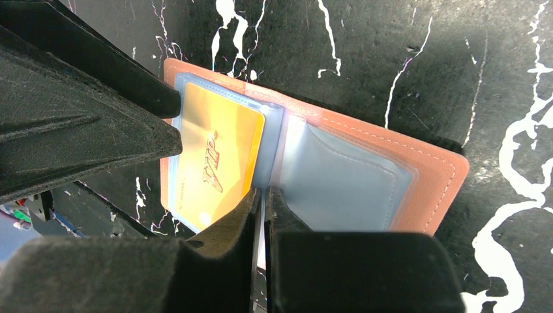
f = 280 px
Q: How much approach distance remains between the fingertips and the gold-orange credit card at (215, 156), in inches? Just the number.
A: 0.7
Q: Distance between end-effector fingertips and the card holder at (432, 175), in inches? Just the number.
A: 3.1
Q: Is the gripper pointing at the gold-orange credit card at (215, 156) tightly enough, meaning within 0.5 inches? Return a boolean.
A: False
